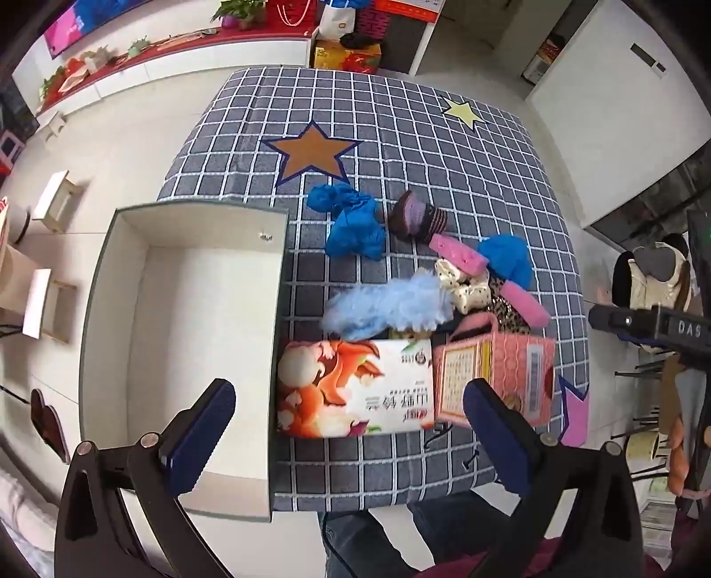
**Say the depth of the point at (265,224). In cm, please.**
Approximately 25.8 centimetres.

**Please report the distance between the lens and the point at (288,94). In cm, please.**
Approximately 40.2 centimetres.

**Is the point at (315,537) nearer to the point the photo was taken from than the point at (364,486)?**
No.

